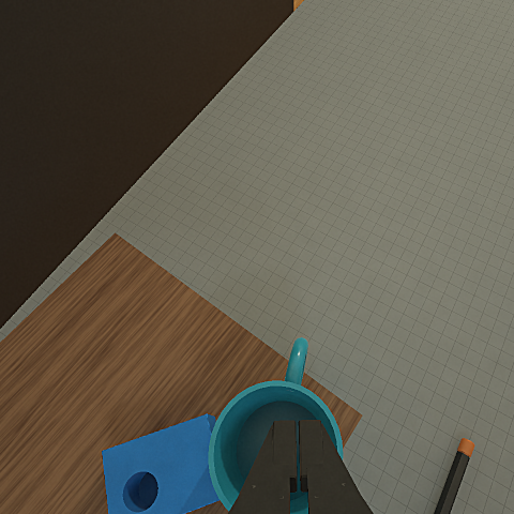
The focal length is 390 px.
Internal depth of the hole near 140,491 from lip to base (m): 0.029
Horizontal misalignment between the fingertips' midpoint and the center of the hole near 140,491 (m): 0.111
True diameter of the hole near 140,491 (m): 0.023
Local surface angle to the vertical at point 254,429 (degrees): 90
